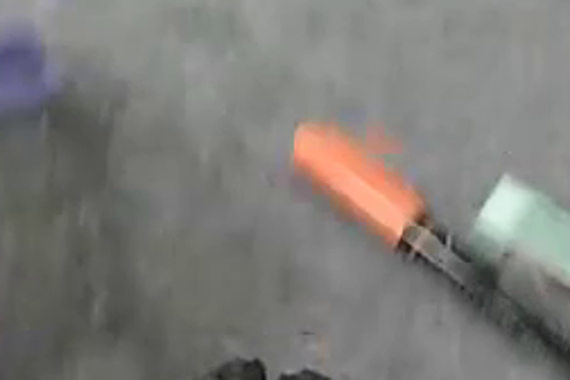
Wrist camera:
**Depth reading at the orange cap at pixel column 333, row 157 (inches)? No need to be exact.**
Approximately 11 inches.

